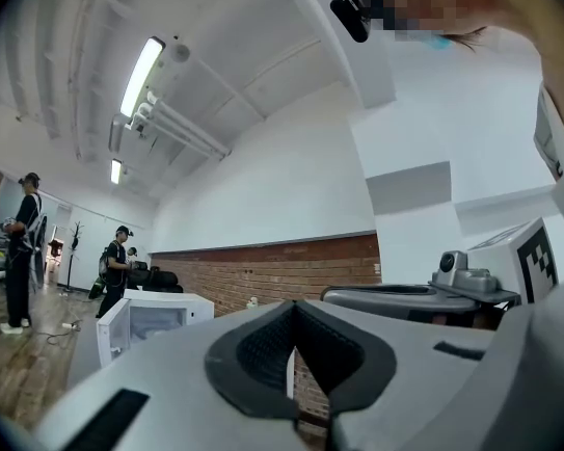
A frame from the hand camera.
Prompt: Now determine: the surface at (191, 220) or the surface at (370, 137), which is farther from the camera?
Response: The surface at (191, 220).

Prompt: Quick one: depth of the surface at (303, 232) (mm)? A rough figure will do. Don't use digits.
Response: One thousand seventy-five millimetres.

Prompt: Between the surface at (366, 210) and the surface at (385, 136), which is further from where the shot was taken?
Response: The surface at (366, 210).

